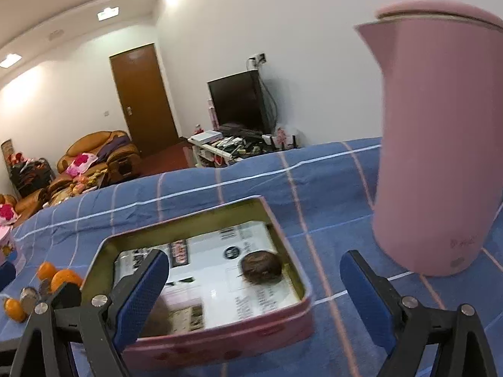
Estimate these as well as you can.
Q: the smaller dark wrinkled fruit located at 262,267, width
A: 36 mm
